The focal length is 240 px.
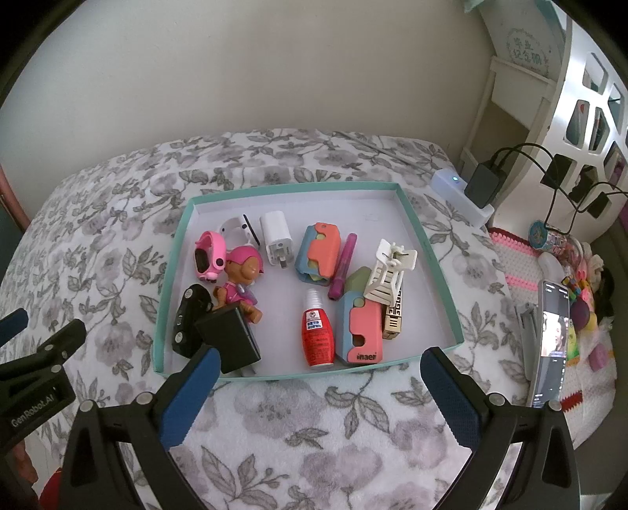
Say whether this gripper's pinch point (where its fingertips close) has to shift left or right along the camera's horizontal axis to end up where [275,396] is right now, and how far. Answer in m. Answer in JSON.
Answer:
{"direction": "left", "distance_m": 0.040}

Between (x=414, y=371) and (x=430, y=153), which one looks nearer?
(x=414, y=371)

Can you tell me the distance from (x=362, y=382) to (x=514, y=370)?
0.649 ft

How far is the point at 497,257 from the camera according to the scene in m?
0.292

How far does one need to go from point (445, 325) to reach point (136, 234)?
1.454 ft

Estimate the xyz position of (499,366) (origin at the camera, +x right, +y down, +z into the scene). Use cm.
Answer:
(21.1, 10.4, 20.9)

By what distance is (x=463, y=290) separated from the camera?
0.261 m

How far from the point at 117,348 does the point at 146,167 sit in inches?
16.19

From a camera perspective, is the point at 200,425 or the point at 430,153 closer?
the point at 200,425

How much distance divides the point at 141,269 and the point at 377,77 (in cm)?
56.7

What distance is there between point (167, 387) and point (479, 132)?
0.688 metres

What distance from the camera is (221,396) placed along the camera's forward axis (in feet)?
0.639

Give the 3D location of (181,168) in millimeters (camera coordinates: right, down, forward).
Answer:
(-267, -211, 382)

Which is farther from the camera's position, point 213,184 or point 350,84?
point 350,84

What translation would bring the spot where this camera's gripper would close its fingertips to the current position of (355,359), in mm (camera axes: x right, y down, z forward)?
(31, 34, 68)

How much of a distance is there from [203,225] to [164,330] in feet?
0.507

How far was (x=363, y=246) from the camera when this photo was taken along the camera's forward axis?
28.6 cm

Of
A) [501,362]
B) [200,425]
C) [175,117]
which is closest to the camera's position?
[200,425]

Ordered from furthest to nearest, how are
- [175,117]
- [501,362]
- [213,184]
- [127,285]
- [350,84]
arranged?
[175,117]
[350,84]
[213,184]
[127,285]
[501,362]

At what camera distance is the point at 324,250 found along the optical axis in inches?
9.99

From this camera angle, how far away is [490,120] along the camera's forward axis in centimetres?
36.3

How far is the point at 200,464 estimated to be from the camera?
6.10 inches

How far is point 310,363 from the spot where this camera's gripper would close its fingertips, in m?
0.080

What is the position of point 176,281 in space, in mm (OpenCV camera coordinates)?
(-162, 5, 244)

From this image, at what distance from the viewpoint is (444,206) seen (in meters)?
0.341

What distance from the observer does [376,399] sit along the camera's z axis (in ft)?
0.652

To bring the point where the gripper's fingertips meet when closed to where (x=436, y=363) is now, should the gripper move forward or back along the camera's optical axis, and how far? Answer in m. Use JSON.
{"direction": "back", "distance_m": 0.041}
